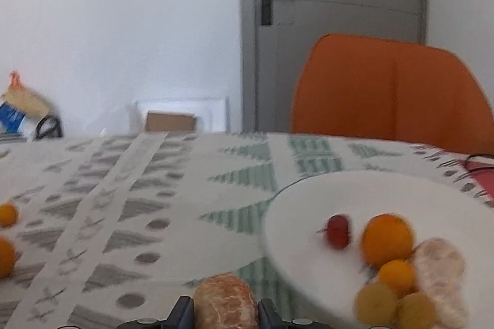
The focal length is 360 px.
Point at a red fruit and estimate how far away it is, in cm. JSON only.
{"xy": [337, 227], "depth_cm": 26.3}
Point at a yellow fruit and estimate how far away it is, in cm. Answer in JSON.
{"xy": [375, 300], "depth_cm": 19.1}
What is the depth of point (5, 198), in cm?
37.6
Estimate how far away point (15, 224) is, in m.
0.32
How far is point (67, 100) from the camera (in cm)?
176.0
